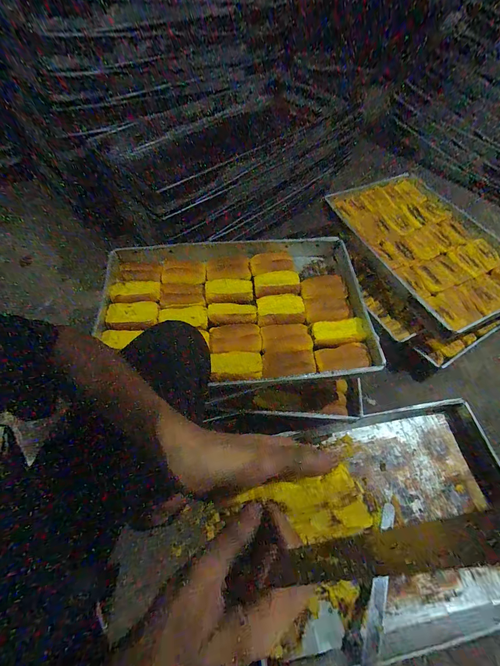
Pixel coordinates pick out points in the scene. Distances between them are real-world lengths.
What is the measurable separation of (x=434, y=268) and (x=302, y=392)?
0.601 meters

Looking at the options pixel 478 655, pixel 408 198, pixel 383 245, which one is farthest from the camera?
pixel 408 198

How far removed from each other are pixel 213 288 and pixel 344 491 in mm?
557

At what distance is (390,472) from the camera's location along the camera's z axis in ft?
2.274

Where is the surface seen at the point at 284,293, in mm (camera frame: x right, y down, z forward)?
(83, -95, 708)

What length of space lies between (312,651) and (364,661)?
90 mm

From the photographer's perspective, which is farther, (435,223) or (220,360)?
(435,223)

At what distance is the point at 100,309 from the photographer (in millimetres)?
655

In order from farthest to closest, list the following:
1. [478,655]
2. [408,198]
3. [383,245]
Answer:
[408,198] > [383,245] > [478,655]

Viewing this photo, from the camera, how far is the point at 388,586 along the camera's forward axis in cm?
59.0

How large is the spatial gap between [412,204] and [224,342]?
2.988ft

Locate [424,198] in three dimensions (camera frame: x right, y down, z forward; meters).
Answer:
(0.632, -0.485, 1.054)

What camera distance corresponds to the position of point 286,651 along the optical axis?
542 mm

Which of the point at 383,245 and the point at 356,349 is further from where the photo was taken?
the point at 383,245

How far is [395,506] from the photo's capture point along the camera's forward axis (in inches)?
26.13

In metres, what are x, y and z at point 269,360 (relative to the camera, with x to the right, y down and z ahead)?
(0.042, 0.060, 0.633)

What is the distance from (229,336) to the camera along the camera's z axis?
0.658 m

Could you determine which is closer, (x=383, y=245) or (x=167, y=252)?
(x=167, y=252)

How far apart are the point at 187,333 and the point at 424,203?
105.3 cm

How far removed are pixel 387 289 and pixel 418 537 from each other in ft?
2.051

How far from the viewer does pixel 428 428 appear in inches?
28.86

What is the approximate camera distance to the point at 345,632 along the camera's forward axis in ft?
1.801

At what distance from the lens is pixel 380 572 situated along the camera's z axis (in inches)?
23.88
